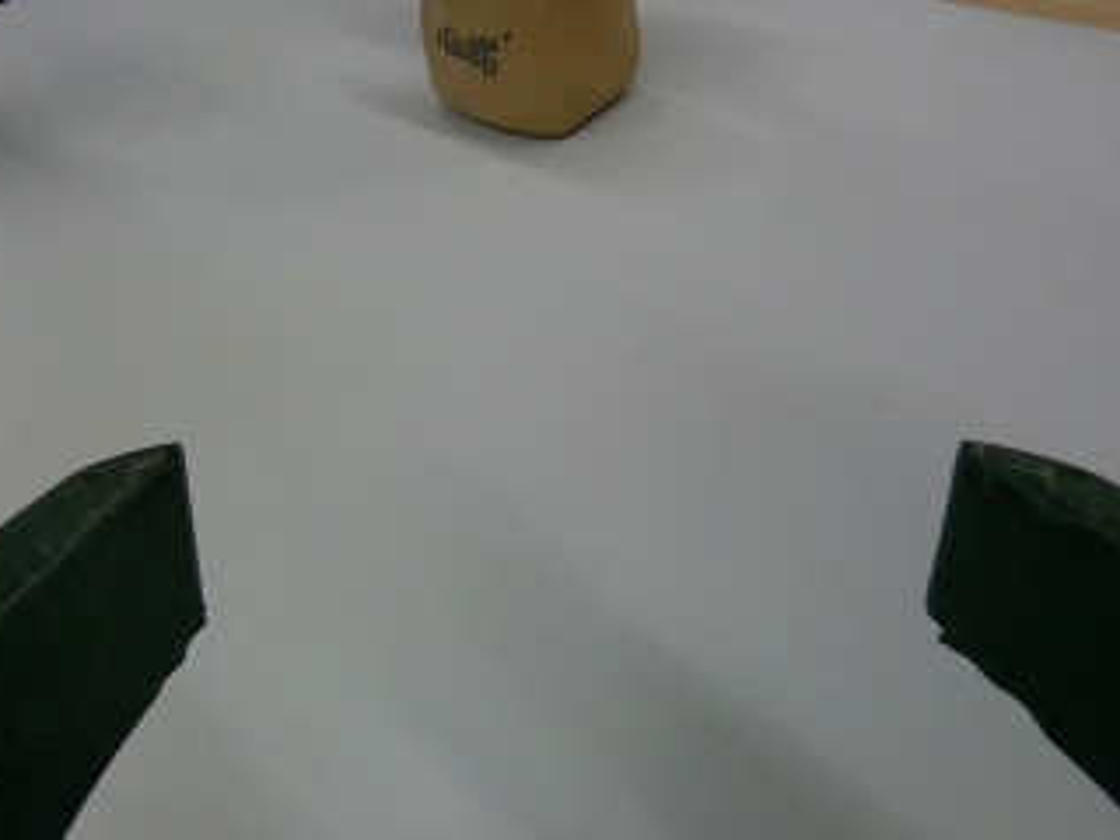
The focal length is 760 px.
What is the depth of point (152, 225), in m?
0.284
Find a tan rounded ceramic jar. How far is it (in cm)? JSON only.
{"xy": [533, 61], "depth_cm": 26.0}
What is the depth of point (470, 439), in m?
0.192
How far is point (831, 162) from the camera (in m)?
0.251
